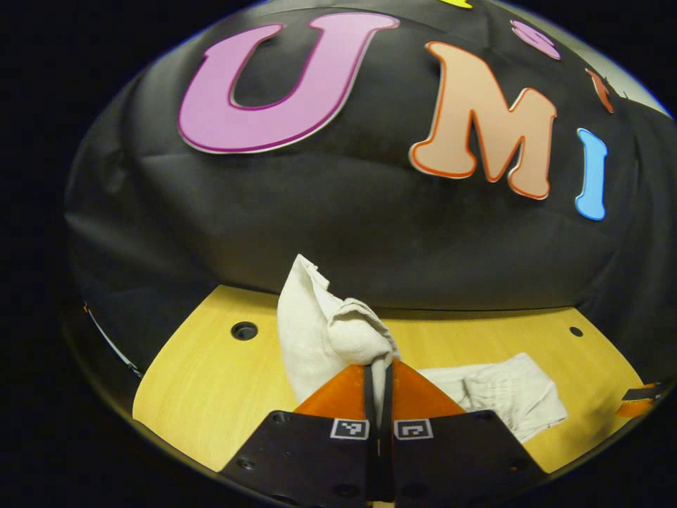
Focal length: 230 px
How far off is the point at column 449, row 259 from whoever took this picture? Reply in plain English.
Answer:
The camera is separated from the point at column 449, row 259 by 34.7 cm.
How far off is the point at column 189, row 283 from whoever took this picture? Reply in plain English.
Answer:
The camera is separated from the point at column 189, row 283 by 42.8 cm.
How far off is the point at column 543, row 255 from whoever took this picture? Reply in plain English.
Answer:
The camera is separated from the point at column 543, row 255 by 31.8 cm.
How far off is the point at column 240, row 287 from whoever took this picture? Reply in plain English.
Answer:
The camera is separated from the point at column 240, row 287 by 45.7 cm.
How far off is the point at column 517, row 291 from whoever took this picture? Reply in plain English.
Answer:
The camera is separated from the point at column 517, row 291 by 37.0 cm.
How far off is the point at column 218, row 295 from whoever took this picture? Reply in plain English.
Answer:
The camera is separated from the point at column 218, row 295 by 44.4 cm.
